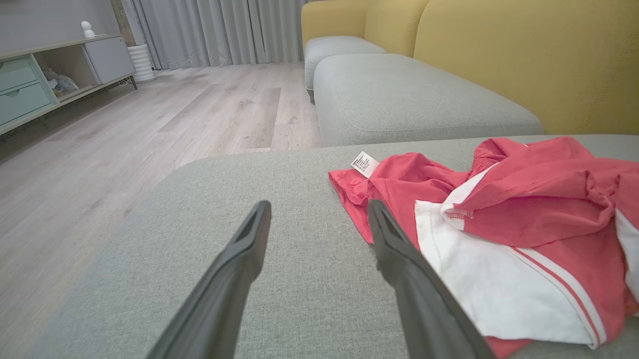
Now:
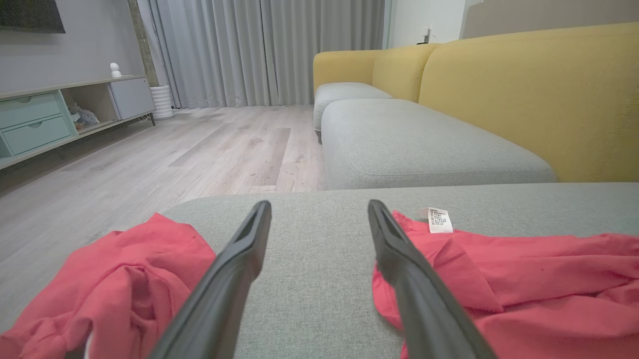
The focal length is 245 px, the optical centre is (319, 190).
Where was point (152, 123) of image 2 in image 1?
[133, 87]
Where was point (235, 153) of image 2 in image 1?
[226, 116]
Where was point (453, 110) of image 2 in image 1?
[448, 65]
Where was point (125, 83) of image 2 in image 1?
[100, 44]
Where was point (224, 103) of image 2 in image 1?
[208, 63]
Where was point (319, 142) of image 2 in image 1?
[312, 102]
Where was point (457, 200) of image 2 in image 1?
[451, 151]
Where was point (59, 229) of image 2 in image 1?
[58, 199]
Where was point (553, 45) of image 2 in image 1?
out of view
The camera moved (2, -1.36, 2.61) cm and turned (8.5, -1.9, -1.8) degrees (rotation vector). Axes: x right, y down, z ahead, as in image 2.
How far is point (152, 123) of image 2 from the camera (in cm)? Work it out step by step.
In image 1: (133, 87)
Lens distortion: small
Corrected for the turn = (133, 87) rotated by (-8.5, 1.9, 1.8) degrees = (157, 124)
Disparity in x = 157 − 152 = 5 px, too small to triangulate
Estimated depth ≈ 267.5 cm
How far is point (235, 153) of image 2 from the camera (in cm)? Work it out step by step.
In image 1: (226, 116)
Lens distortion: small
Corrected for the turn = (226, 116) rotated by (-8.5, 1.9, 1.8) degrees = (240, 152)
Disparity in x = 240 − 235 = 5 px, too small to triangulate
Estimated depth ≈ 172.5 cm
